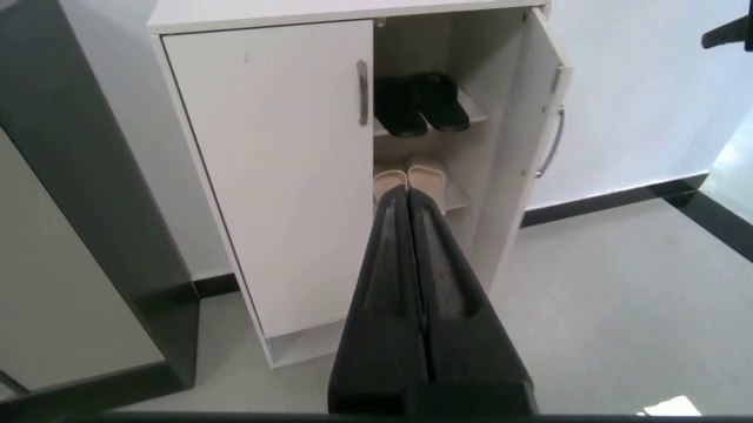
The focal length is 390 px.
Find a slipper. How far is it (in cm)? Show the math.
Position in the image: (440, 107)
Edges: (419, 111), (457, 95)
Size in pixels = sqrt((457 - 419)**2 + (111 - 95)**2) = 41 px
True size ~ 7.6 cm
Distance = focal length * true size / size in pixels = 390 * 7.6 / 41 = 72.3 cm
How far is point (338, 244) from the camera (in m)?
0.703
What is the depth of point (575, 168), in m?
1.195
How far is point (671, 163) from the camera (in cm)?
132.3
